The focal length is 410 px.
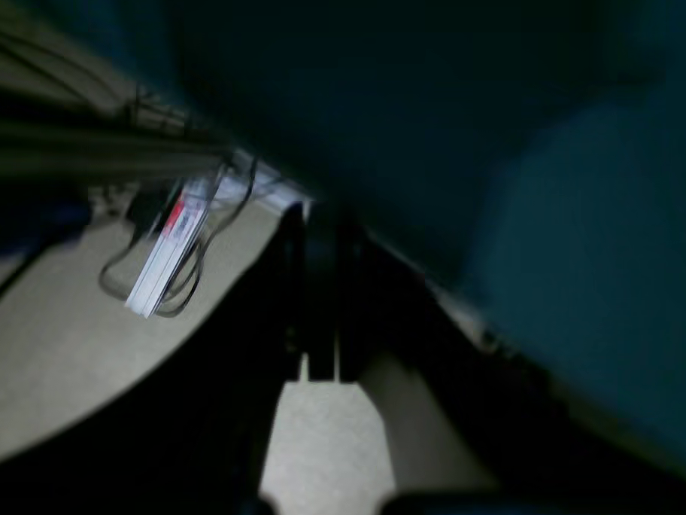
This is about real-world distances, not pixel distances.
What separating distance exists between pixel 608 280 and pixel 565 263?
2.0 cm

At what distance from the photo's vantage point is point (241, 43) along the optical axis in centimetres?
17.1

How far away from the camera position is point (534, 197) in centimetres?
17.5

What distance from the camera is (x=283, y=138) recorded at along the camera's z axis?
180 mm

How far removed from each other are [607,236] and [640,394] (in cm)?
8.2

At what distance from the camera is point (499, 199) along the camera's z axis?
17.6 cm

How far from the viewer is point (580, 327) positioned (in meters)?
0.190

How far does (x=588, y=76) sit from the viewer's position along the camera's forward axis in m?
0.161

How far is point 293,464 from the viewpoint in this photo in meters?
1.016

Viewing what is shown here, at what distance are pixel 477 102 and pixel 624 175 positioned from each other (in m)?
0.067

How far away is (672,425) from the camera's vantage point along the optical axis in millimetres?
202

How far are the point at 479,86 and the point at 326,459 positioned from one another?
3.371ft

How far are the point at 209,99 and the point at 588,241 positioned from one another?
175 millimetres

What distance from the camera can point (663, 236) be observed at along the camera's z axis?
176 mm

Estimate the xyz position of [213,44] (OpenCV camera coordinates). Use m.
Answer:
(-0.055, -0.090, 0.173)

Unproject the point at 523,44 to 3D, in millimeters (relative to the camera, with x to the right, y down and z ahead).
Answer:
(68, -81, 158)

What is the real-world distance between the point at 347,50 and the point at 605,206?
12.4 cm

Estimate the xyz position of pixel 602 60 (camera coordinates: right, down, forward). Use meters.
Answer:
(0.098, -0.075, 0.159)
